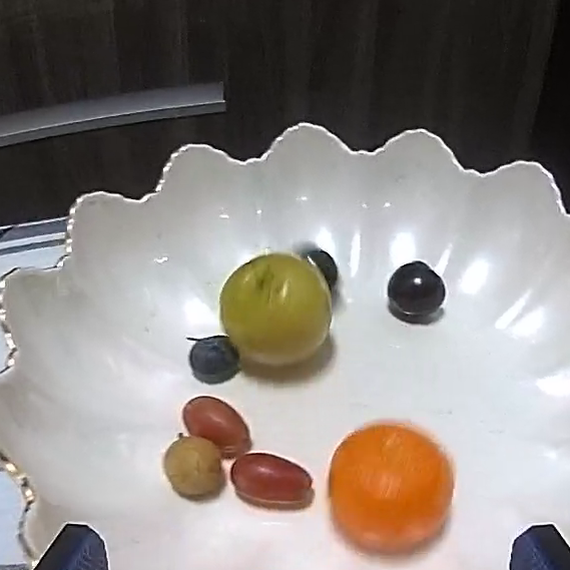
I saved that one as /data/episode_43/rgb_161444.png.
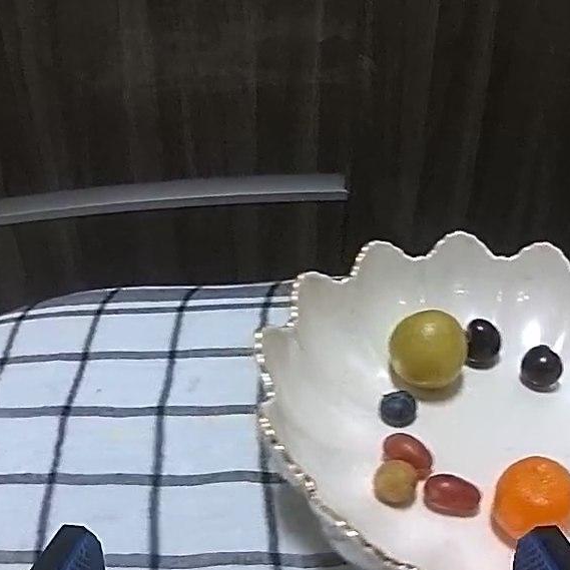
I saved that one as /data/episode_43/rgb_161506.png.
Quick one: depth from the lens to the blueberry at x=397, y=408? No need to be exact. Estimated at 14 inches.
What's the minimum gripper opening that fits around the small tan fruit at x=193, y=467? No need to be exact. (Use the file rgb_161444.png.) Somewhere near 1 inch.
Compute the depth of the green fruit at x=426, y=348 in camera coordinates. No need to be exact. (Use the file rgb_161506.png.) 14 inches from the camera.
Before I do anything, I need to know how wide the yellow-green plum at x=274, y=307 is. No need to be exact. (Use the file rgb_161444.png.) About 2 inches across.
